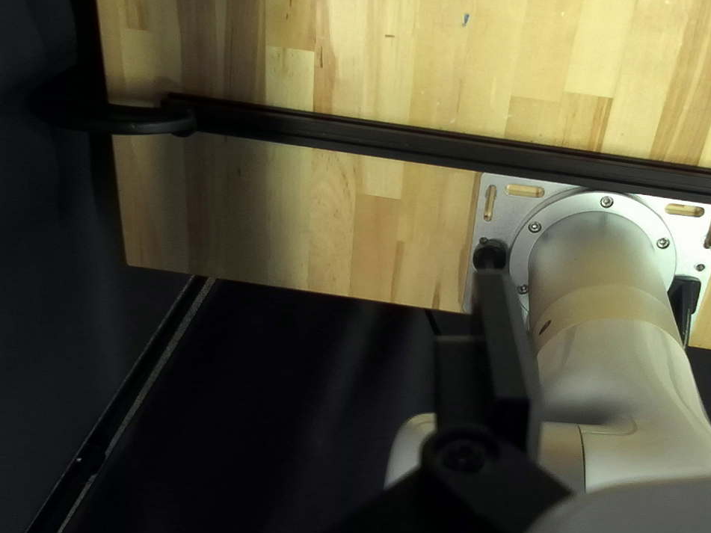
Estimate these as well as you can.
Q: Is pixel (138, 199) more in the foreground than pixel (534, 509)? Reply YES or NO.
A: NO
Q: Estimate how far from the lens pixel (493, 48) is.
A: around 0.547 m
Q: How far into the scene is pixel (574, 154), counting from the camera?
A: around 0.571 m
